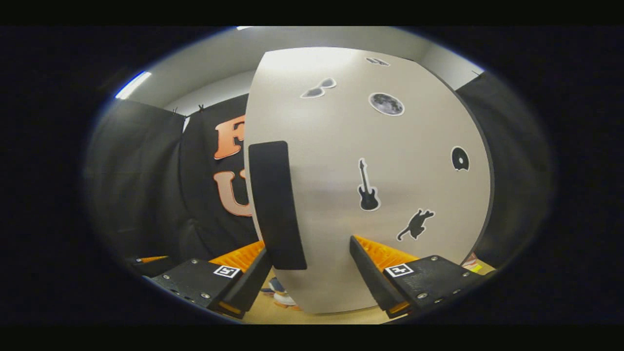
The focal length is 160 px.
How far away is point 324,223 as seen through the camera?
155 millimetres

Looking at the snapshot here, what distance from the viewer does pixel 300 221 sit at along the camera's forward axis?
154 mm

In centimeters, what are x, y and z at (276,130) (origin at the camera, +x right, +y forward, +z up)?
(-4.1, 16.1, 6.1)

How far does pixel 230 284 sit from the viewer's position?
5.7cm

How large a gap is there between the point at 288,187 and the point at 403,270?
10.4cm

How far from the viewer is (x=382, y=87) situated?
0.544ft

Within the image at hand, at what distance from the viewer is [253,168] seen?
11.8cm

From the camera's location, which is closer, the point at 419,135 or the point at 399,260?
the point at 399,260

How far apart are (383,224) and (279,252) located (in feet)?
0.372

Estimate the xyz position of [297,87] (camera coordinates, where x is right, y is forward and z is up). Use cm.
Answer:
(-2.0, 16.8, 13.5)

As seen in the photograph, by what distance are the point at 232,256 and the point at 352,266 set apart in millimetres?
132

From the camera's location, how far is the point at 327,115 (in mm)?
163

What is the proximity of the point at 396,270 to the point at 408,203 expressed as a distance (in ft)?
0.367

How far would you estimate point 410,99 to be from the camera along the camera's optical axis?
0.164m

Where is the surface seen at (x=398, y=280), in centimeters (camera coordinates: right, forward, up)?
(4.5, 5.6, -6.0)

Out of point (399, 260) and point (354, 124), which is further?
point (354, 124)

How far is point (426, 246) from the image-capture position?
148mm

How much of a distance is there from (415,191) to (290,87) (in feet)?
0.696

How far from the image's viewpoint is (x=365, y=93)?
165mm

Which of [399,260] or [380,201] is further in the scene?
[380,201]

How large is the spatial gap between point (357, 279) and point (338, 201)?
0.118 metres
